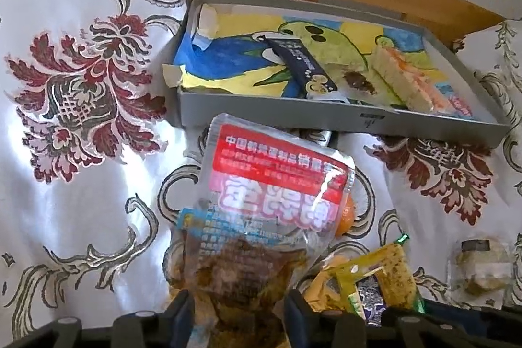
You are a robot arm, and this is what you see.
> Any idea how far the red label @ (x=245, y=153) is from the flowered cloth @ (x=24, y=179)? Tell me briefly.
Somewhere around 17.8 cm.
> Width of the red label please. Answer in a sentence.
It's about 1.7 cm across.
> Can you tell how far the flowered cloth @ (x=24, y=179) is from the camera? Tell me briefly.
Depth: 21.6 cm.
